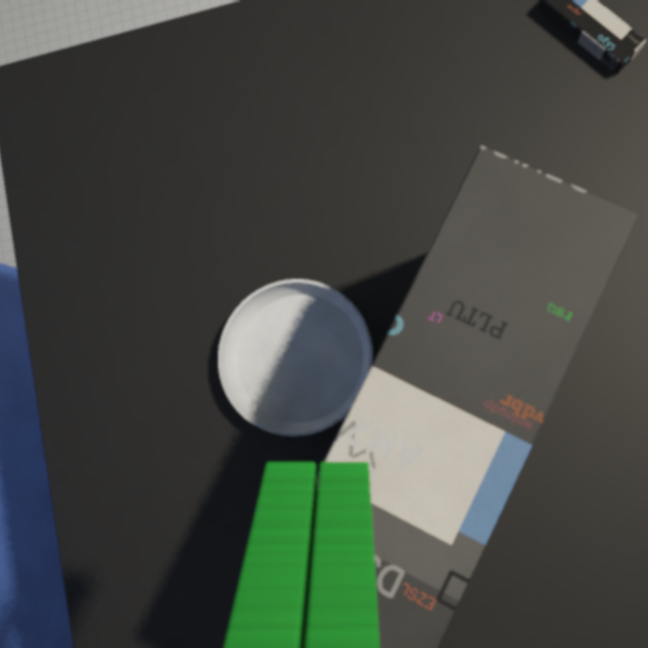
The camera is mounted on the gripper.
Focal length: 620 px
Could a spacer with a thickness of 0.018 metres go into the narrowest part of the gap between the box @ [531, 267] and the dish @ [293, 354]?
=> No
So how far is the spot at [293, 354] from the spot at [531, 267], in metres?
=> 0.185 metres
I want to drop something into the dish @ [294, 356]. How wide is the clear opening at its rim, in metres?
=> 0.088 metres
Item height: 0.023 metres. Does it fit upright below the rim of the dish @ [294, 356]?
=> No
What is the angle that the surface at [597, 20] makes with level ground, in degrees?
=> 0°
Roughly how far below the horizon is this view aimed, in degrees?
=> 77°
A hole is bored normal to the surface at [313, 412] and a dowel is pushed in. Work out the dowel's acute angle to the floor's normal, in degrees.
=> 1°
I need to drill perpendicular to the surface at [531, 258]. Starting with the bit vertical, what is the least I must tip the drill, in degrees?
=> 0°
